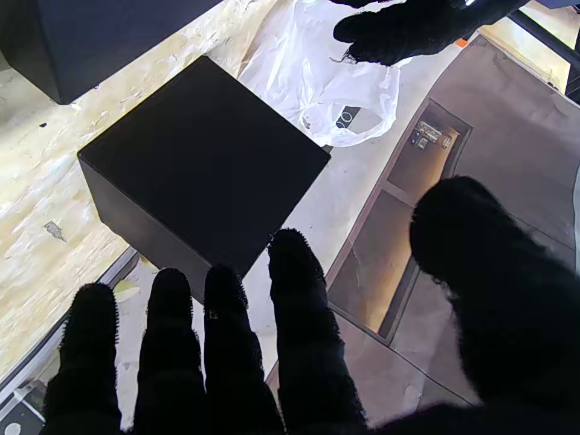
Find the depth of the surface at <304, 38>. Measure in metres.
0.369
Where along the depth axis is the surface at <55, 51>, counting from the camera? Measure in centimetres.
10.7
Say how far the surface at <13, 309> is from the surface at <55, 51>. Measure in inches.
12.0
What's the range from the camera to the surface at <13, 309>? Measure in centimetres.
29.5
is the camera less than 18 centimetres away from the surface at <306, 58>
no
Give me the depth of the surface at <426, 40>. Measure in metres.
0.219
